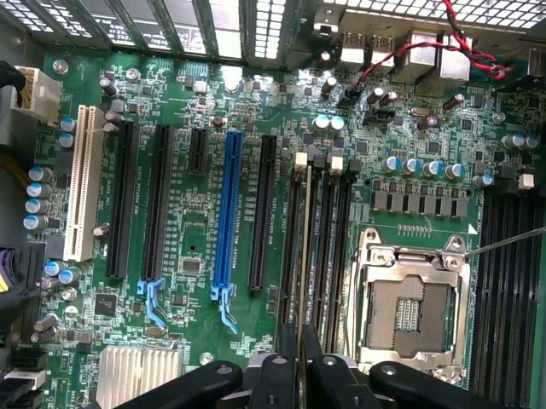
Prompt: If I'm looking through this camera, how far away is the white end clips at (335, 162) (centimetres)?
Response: Roughly 18.9 centimetres from the viewpoint.

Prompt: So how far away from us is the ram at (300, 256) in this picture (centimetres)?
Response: Close to 20.3 centimetres.

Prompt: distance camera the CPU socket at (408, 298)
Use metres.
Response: 0.208 metres, roughly.

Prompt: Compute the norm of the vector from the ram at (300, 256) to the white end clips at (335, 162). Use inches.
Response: 2.3 inches or so.

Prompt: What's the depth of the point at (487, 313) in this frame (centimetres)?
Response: Depth: 21.2 centimetres.

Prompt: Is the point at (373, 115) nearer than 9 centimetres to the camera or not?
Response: no

